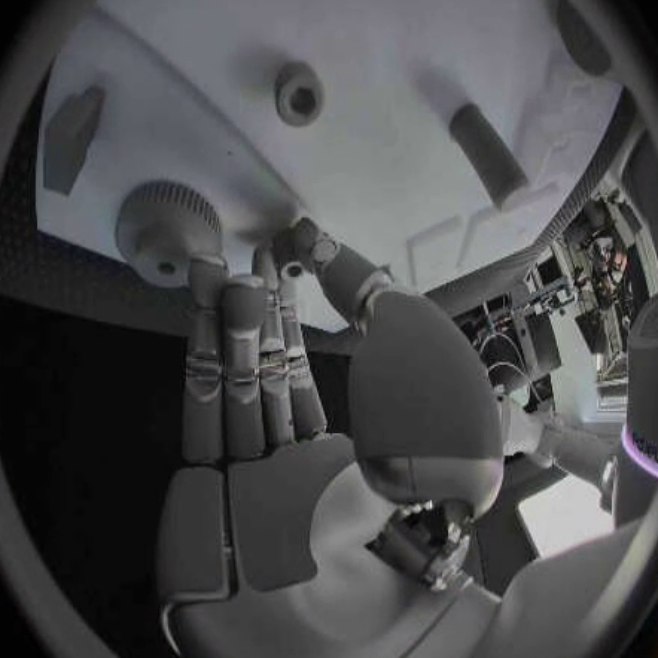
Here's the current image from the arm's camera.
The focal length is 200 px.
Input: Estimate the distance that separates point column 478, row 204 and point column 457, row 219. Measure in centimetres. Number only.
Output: 2.1
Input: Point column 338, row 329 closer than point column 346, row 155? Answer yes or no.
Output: no
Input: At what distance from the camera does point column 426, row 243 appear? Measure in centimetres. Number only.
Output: 15.4
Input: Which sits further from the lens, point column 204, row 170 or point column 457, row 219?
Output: point column 457, row 219
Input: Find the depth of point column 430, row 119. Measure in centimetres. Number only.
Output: 5.9
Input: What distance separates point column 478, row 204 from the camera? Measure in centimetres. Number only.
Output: 12.3
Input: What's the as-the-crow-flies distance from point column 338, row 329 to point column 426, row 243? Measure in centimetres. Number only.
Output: 24.3
